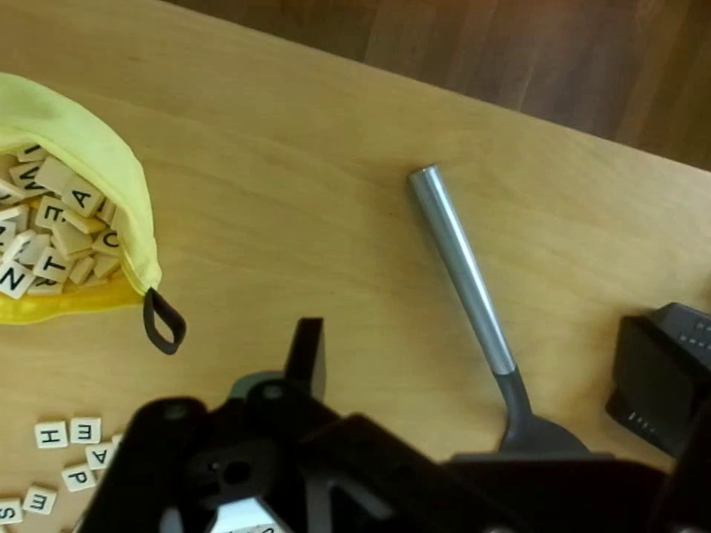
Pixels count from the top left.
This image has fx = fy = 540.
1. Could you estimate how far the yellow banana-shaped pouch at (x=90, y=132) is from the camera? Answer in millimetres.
302 mm
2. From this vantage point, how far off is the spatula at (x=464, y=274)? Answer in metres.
0.375 m
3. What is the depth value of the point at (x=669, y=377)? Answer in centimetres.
12.9 cm
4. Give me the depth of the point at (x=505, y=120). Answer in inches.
14.6 in
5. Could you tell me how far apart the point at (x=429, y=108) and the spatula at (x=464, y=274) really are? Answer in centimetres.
11.5 cm
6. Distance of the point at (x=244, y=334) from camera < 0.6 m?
yep
